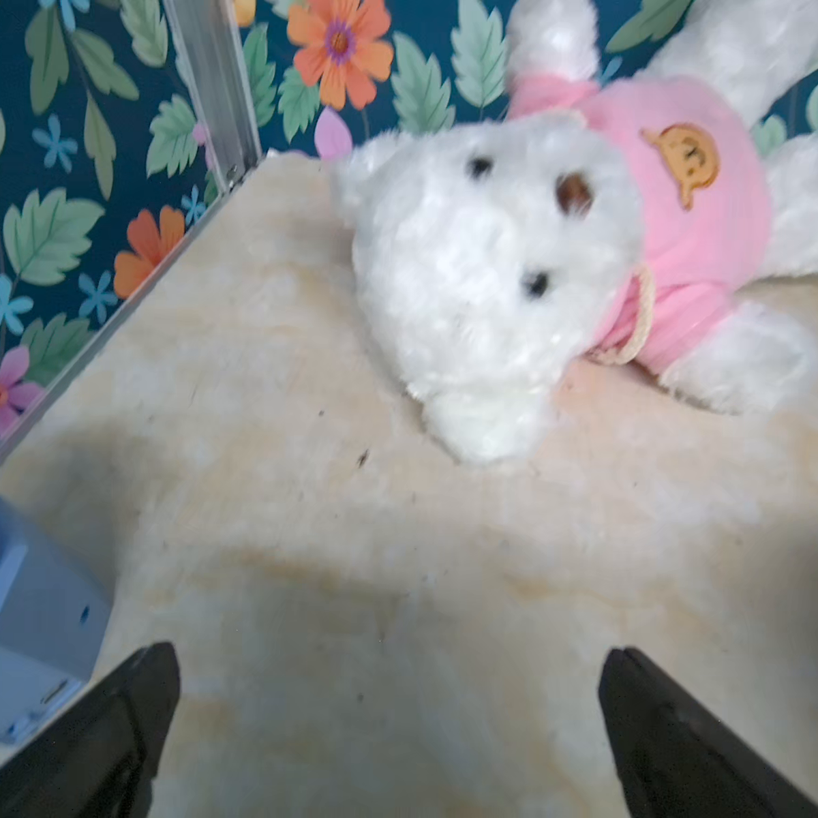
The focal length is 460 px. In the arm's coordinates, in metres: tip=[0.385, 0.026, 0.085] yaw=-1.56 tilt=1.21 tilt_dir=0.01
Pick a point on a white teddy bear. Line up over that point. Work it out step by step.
White teddy bear: pixel (483, 283)
Where the gripper would land: (397, 734)
Gap right in the image ≈ 0.033 m
Gap up in the image ≈ 0.122 m
Image right, in the arm's axes = (cos(yaw), sin(yaw)) = (cos(-1.56), sin(-1.56)) = (0.011, -1.000)
Image up, in the arm's axes = (-sin(yaw), cos(yaw)) = (1.000, 0.011)
Move = gap right · image right + gap up · image up = 0.033 · (0.011, -1.000) + 0.122 · (1.000, 0.011) = (0.122, -0.032) m
Goal = tip + move = (0.385, 0.026) + (0.122, -0.032) = (0.507, -0.006) m
Distance to move = √(0.122² + (-0.032)²) = 0.126 m
Lined up before the move (within 0.02 m)? 0.126 ≥ 0.02, so no
